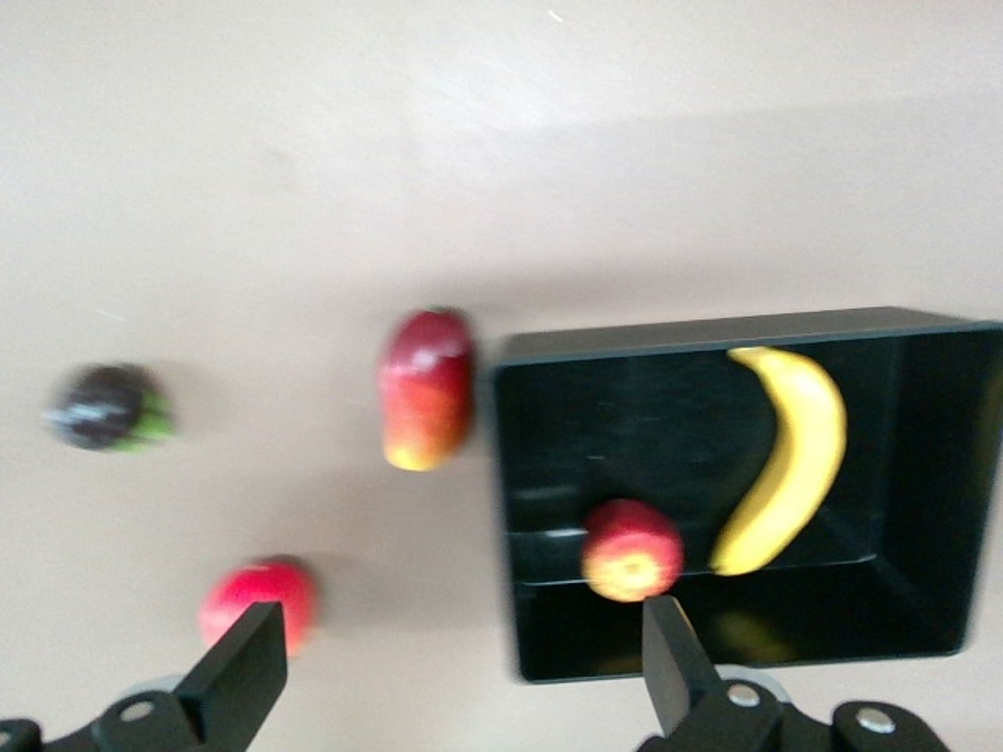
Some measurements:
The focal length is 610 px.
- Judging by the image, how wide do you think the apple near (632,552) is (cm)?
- approximately 7.4 centimetres
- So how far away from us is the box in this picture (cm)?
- approximately 47.1 centimetres
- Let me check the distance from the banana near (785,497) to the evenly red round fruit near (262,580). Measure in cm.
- approximately 40.6 centimetres
